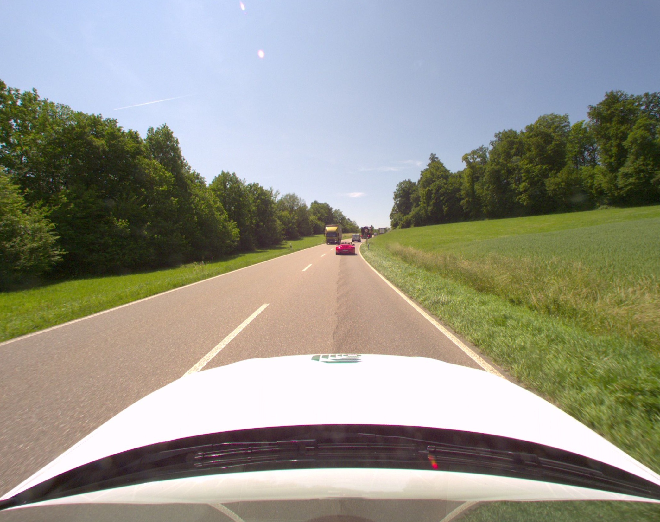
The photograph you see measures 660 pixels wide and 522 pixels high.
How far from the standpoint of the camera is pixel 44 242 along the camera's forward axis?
2297 cm

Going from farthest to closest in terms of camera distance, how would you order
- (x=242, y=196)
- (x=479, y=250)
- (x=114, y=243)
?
(x=242, y=196) > (x=114, y=243) > (x=479, y=250)

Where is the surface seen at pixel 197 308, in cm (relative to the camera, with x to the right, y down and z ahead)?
(-301, 106, 711)

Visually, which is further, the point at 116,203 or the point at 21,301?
the point at 116,203

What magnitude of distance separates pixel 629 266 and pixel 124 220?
4116 cm

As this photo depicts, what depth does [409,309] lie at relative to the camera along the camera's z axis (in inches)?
269

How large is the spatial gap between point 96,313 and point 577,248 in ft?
76.3

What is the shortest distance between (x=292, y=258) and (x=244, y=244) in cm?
4134

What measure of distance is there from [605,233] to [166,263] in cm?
4935

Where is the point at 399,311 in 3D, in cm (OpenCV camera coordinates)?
(149, 105, 668)

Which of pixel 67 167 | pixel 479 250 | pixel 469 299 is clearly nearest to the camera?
pixel 469 299

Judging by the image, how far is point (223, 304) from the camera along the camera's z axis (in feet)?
24.9

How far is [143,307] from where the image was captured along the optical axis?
7314 mm

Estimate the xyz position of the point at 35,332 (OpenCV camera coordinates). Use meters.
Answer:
(-5.11, 1.22, 5.48)

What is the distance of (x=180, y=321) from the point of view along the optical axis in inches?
234

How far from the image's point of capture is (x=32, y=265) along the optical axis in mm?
22147

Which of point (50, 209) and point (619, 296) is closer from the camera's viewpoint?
point (619, 296)

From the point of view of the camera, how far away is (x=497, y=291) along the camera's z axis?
10.1m

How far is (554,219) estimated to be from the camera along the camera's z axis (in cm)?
7050

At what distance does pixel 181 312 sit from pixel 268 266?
1169 centimetres

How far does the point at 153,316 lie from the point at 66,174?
35.4 m

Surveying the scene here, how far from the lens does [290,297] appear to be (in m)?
8.45
